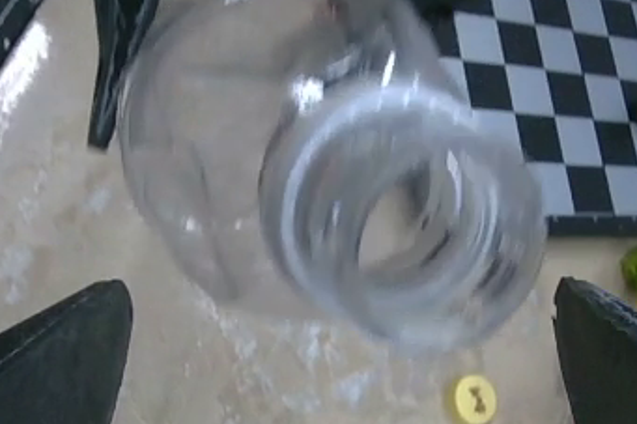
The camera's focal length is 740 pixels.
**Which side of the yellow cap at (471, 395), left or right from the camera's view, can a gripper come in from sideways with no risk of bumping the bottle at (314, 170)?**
Right

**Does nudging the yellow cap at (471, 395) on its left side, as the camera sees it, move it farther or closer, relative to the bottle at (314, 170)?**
Farther

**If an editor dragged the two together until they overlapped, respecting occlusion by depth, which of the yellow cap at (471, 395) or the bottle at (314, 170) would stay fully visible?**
The bottle

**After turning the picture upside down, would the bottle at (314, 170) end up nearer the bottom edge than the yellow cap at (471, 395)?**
Yes

